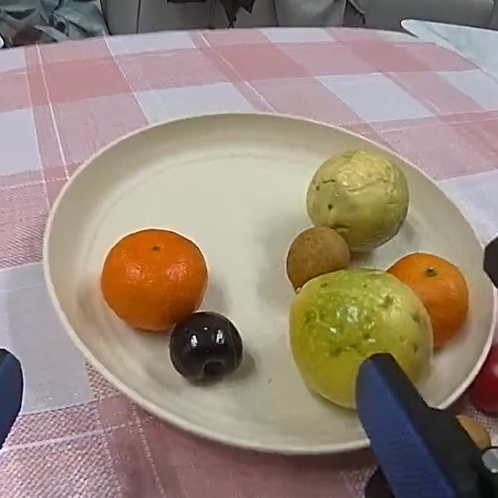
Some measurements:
1. Does moving the dark plum at [204, 347] leftward, as the camera sees it, eat into the gap between it and the small brown fruit at [316, 258]? Format: JSON
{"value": "no"}
2. With a gradient filter shading the upper part of the frame, which of the dark plum at [204, 347] or the small brown fruit at [316, 258] receives heavier shading? Format: JSON
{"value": "the small brown fruit"}
3. Would shifting the small brown fruit at [316, 258] to the left, in the camera's view, reduce its clearance from the dark plum at [204, 347]? Format: JSON
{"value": "yes"}
